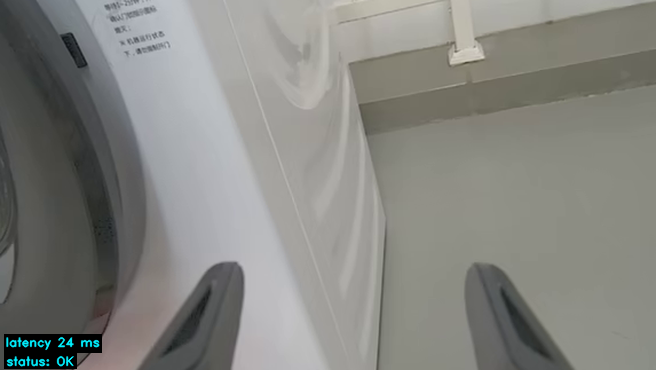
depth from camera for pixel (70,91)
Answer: About 303 mm.
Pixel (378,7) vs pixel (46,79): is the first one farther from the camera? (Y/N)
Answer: Y.
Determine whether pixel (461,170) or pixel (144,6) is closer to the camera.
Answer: Pixel (144,6).
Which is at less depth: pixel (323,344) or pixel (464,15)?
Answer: Pixel (323,344).
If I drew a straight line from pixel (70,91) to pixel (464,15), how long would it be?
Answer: About 900 mm.
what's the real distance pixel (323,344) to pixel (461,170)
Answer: About 560 mm.
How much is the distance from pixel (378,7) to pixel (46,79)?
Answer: About 858 mm.
